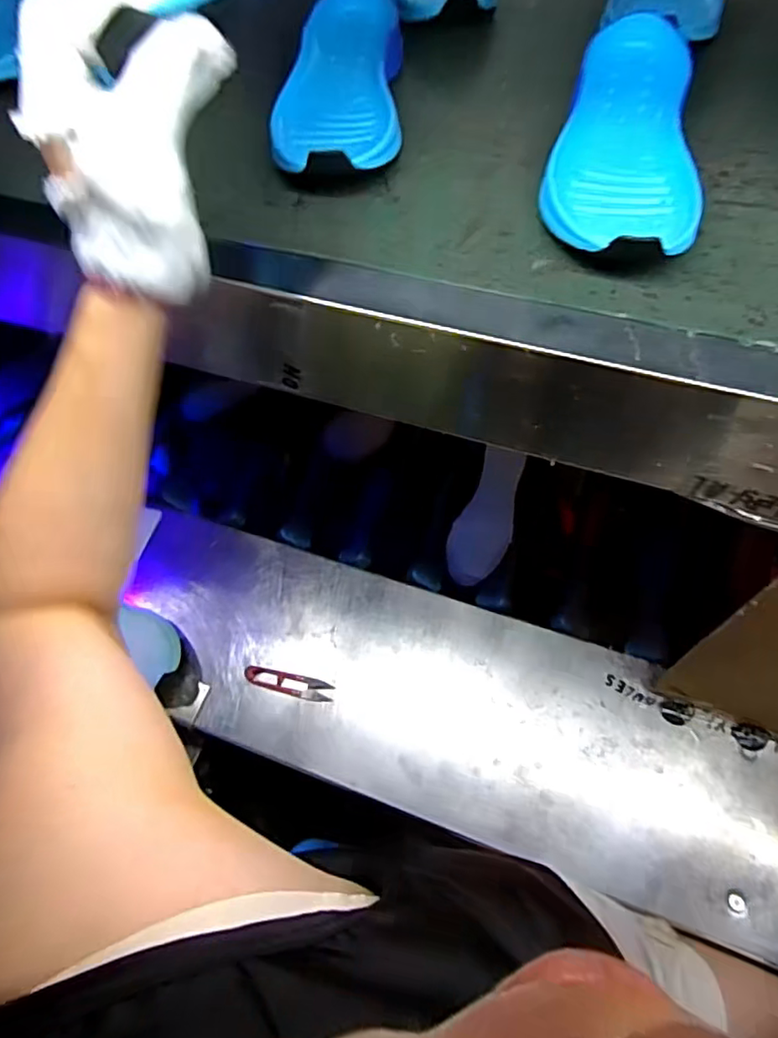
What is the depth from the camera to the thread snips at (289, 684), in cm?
63.8
